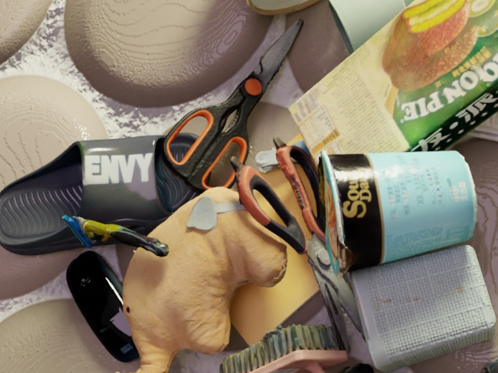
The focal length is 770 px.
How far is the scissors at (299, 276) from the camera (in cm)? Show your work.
Opposite edges: (276, 138), (295, 323)
Real span across the view ≈ 17.6 cm
Span in pixels = √((295 - 276)² + (323 - 138)²) = 186 px
Depth = focal length × real span / span in pixels = 770 × 17.6 / 186 = 72.9 cm
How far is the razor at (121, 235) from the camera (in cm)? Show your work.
Opposite edges: (68, 227), (168, 247)
Real span across the view ≈ 10.0 cm
Span in pixels = √((168 - 68)² + (247 - 227)²) = 102 px
Depth = focal length × real span / span in pixels = 770 × 10.0 / 102 = 75.5 cm
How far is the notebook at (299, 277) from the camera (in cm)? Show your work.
Opposite edges: (285, 143), (250, 344)
Real span across the view ≈ 20.9 cm
Span in pixels = √((285 - 250)² + (344 - 143)²) = 204 px
Depth = focal length × real span / span in pixels = 770 × 20.9 / 204 = 78.9 cm
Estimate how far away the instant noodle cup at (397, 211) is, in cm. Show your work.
Opposite edges: (324, 211), (476, 211)
Real span across the view ≈ 13.0 cm
Span in pixels = 476 - 324 = 152 px
Depth = focal length × real span / span in pixels = 770 × 13.0 / 152 = 65.9 cm
